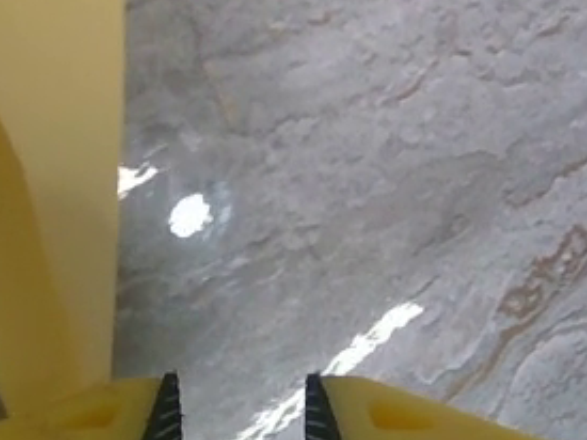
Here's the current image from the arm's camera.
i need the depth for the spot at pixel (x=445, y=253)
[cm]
It's 13.7 centimetres away.

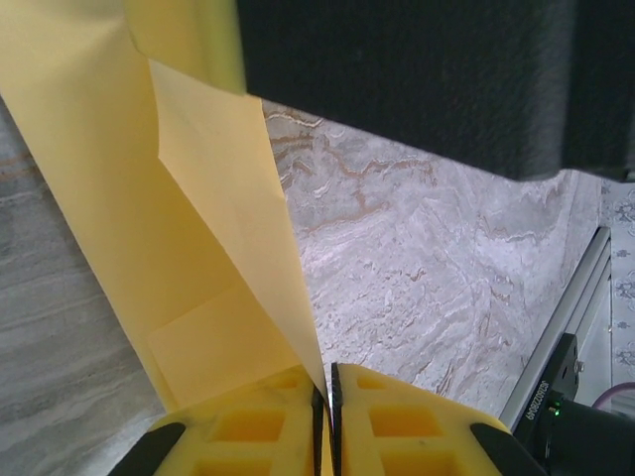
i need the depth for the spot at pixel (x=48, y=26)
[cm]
It's 7.5 centimetres away.

